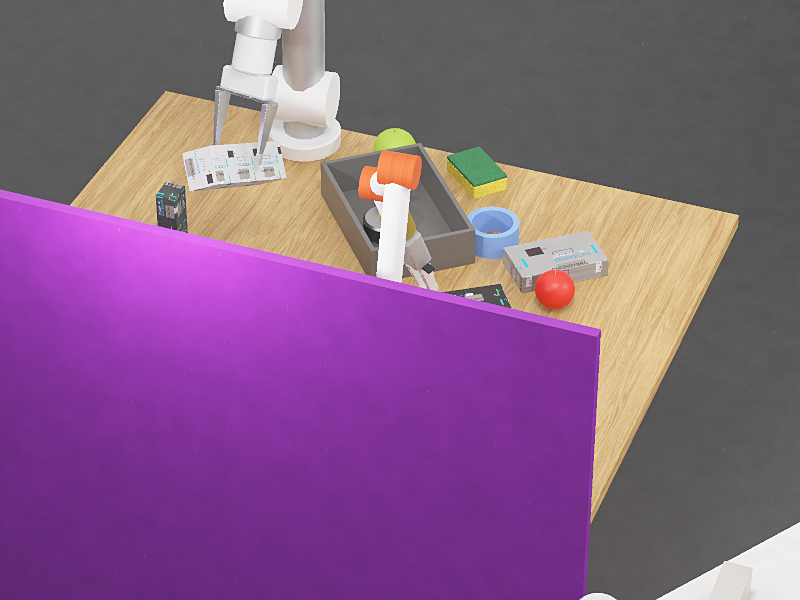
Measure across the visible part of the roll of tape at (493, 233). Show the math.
Actual size ≈ 7.7 cm
Opposite edges: (476, 233), (518, 233)
Size in pixels = 518 - 476 = 42 px
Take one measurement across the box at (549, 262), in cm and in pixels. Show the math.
Actual size ≈ 17.7 cm
Opposite edges: (508, 271), (602, 252)
Size in pixels = √((602 - 508)² + (271 - 252)²) = 96 px
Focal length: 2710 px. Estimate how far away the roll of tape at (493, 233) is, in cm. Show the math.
Distance = focal length × actual size / size in pixels = 2710 × 7.7 / 42 = 496.8 cm
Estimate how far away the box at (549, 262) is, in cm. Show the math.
Distance = focal length × actual size / size in pixels = 2710 × 17.7 / 96 = 499.7 cm
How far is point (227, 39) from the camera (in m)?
7.031
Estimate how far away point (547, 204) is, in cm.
512.4
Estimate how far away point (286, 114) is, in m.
5.197
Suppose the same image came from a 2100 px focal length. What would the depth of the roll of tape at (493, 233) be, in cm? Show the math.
Distance = focal length × actual size / size in pixels = 2100 × 7.7 / 42 = 385.0 cm
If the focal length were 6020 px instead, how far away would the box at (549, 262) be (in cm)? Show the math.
Distance = focal length × actual size / size in pixels = 6020 × 17.7 / 96 = 1109.9 cm
